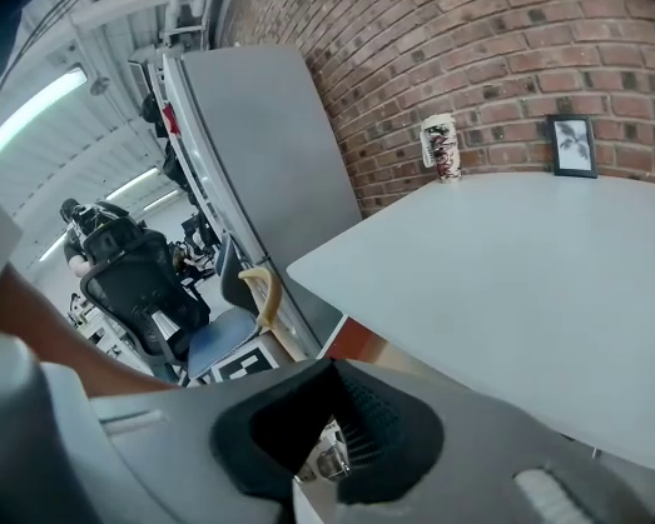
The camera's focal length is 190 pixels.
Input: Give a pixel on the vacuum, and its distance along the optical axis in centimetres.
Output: No vacuum in view, so I can't say.
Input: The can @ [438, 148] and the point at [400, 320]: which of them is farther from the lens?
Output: Looking at the can @ [438, 148] and the point at [400, 320], the one further back is the can @ [438, 148].
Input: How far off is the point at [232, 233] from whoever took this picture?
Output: From the lens, the point at [232, 233] is about 67.8 centimetres away.
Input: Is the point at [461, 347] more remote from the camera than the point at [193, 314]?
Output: no
